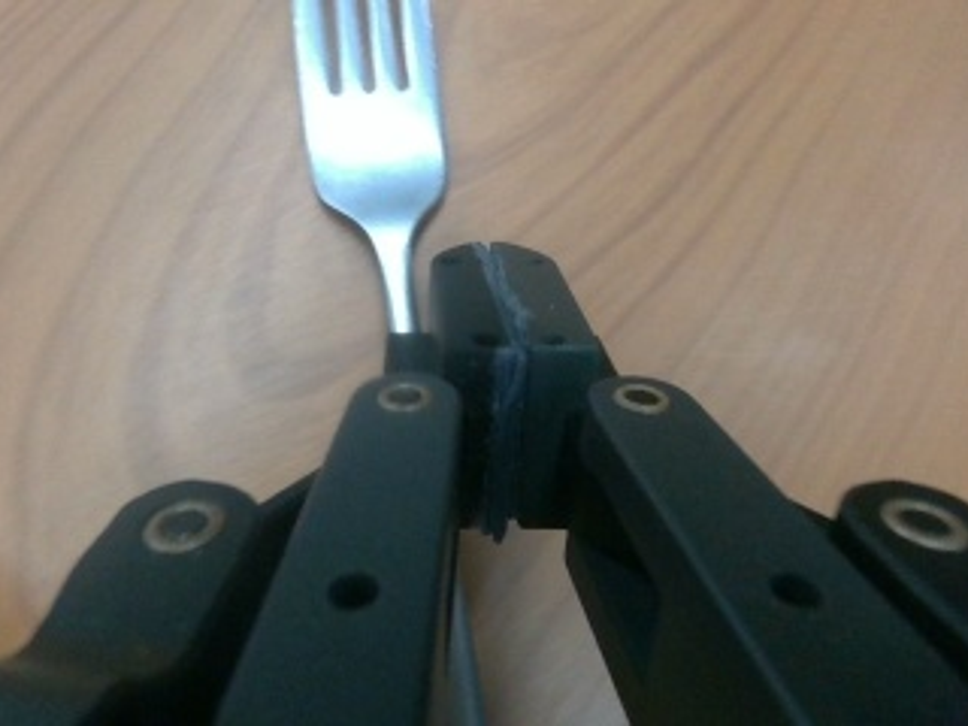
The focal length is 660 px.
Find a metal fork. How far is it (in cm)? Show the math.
Position in the image: (364, 37)
Edge pixels: (313, 170), (443, 157)
Apparent size = sqrt((443 - 313)**2 + (170 - 157)**2) = 131 px
True size ~ 2.2 cm
Distance = focal length * true size / apparent size = 660 * 2.2 / 131 = 11.1 cm
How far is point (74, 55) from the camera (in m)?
0.110
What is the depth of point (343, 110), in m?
0.113
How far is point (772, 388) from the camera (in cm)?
12.0
